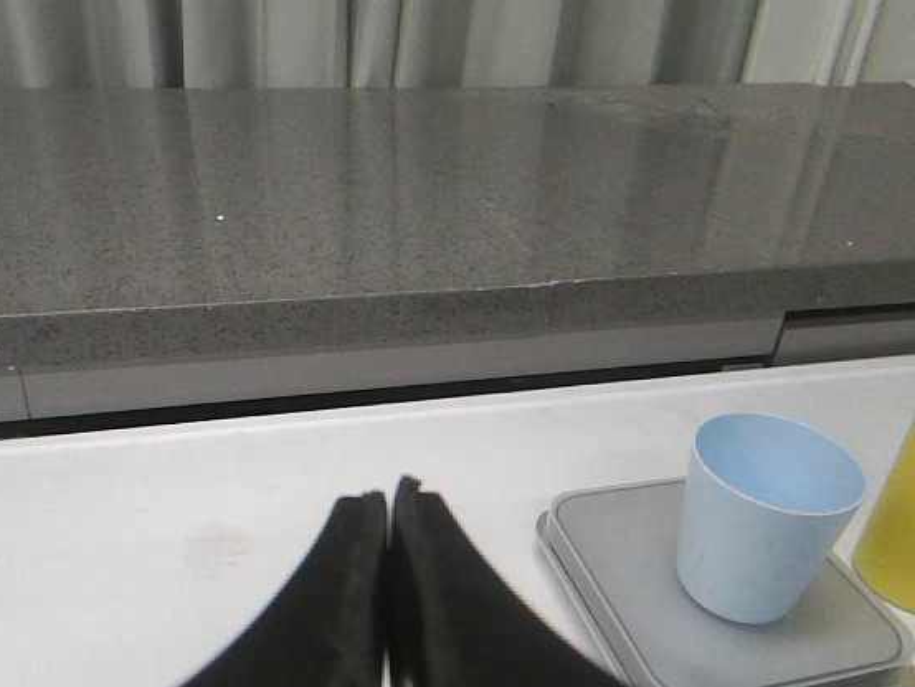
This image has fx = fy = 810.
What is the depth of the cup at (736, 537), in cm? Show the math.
Real span ~ 10.0 cm
Edges: (698, 602), (804, 425)
Span in pixels = sqrt((804 - 698)**2 + (602 - 425)**2) = 206 px
Distance from the camera = focal length * real span / span in pixels = 810 * 10.0 / 206 = 39.3 cm
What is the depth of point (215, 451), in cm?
55.6
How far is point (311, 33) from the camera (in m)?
1.05
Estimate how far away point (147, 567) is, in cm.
46.5
